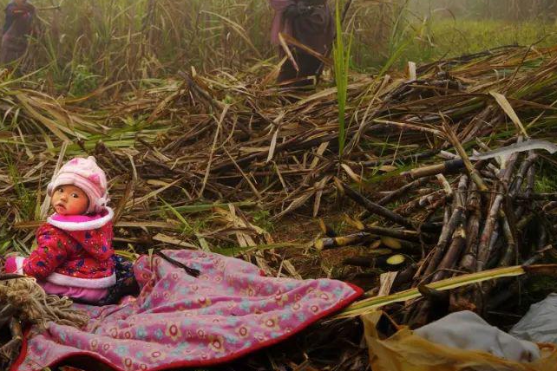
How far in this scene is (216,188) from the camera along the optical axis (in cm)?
299

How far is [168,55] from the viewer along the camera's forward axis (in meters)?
5.22

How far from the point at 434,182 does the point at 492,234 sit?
54cm

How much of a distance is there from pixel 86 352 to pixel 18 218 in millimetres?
1018

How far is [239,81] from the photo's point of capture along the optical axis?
403 centimetres

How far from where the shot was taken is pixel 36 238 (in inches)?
97.3

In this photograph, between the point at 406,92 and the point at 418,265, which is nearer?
the point at 418,265

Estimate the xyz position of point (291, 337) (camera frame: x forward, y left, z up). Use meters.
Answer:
(1.84, -0.03, -0.41)

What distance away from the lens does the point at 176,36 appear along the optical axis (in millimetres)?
5195

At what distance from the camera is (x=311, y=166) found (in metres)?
2.94

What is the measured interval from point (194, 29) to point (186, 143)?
82.0 inches

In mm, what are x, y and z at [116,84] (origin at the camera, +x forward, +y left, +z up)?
(4646, 1152, 720)

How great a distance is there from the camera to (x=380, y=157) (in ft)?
9.53

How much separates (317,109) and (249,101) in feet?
1.18

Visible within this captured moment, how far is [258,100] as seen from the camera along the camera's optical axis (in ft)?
12.0

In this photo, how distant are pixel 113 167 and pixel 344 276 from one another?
135cm

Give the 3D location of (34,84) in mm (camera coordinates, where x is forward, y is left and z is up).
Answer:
(4603, 1746, 721)

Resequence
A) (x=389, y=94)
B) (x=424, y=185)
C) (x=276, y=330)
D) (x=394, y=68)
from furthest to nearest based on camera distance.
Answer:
(x=394, y=68) > (x=389, y=94) > (x=424, y=185) > (x=276, y=330)

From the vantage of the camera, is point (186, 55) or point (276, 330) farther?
point (186, 55)

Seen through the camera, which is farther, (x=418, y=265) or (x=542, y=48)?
(x=542, y=48)

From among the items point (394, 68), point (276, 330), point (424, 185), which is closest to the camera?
point (276, 330)

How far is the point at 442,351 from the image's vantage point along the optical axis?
4.65ft

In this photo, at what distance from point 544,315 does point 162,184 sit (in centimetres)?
168
